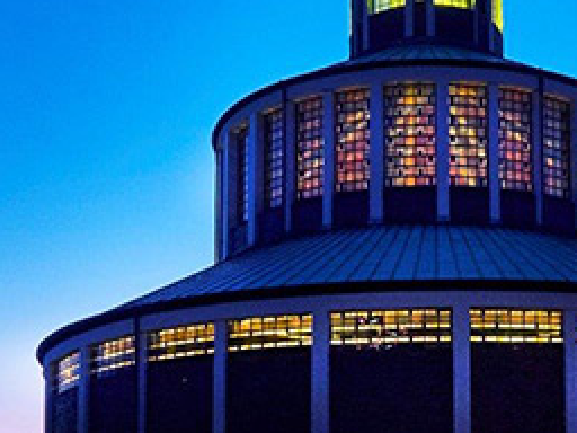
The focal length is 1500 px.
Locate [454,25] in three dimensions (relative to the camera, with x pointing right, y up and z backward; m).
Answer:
(5.78, 6.67, -52.25)

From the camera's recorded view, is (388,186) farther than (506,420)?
Yes

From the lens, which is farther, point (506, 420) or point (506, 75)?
point (506, 75)

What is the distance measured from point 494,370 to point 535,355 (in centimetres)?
119

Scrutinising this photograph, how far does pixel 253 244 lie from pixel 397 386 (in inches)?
435

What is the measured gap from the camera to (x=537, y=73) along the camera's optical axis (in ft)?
153

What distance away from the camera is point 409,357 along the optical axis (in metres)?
39.6

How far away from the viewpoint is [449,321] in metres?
39.6

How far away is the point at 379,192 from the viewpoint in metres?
46.2

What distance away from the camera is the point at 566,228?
4688 centimetres

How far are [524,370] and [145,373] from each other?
1109 centimetres

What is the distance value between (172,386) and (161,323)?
183 cm

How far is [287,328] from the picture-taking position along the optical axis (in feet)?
134

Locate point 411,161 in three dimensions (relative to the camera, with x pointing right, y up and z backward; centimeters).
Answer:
(381, 172, -4650)

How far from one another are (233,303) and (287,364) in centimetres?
237

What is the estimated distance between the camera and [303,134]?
4839 centimetres

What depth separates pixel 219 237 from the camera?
51983 mm

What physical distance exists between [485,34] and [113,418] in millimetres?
19062

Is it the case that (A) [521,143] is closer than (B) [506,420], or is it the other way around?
(B) [506,420]

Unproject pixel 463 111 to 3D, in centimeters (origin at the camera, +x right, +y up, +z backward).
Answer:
(544, 327, -4657)

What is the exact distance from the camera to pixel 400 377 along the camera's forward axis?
1555 inches
